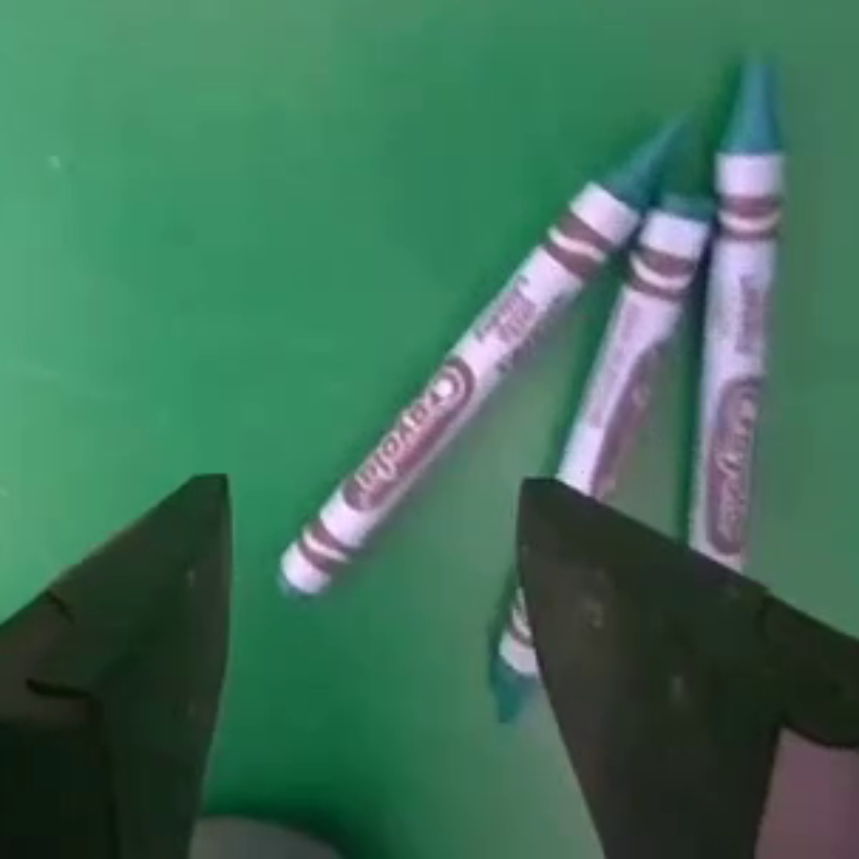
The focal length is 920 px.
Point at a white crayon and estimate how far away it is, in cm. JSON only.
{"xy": [599, 222], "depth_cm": 12.5}
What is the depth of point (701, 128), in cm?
12.6
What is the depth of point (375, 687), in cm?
16.1
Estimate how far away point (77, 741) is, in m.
0.05
